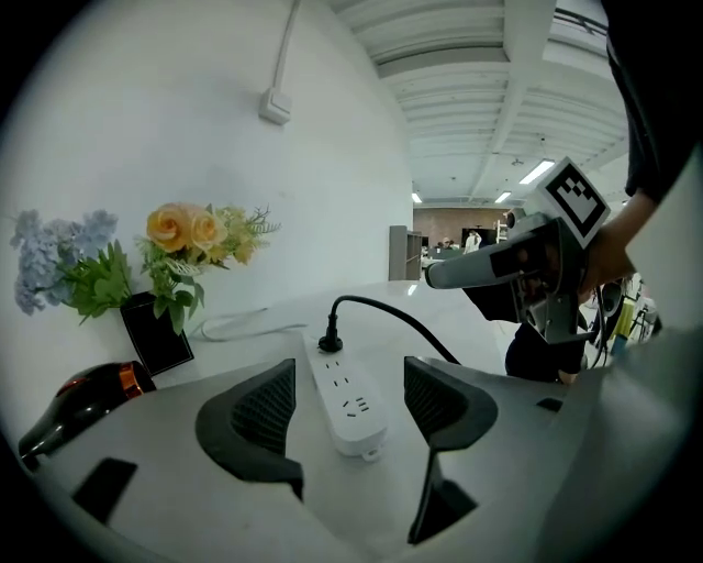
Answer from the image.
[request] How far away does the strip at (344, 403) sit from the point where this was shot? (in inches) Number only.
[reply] 5.7
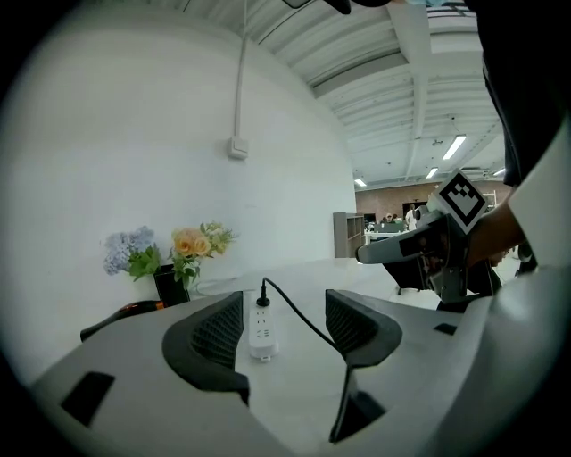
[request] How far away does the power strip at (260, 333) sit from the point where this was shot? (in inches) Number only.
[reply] 8.8
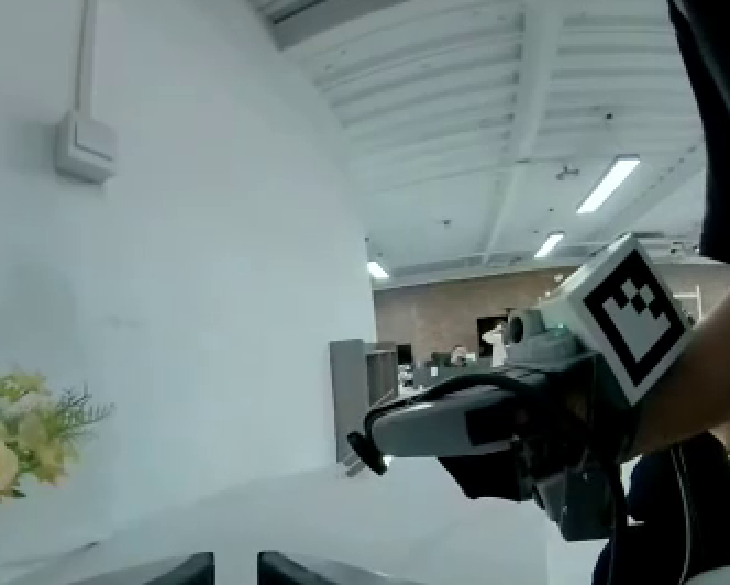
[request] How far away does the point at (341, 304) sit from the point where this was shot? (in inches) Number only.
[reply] 65.2
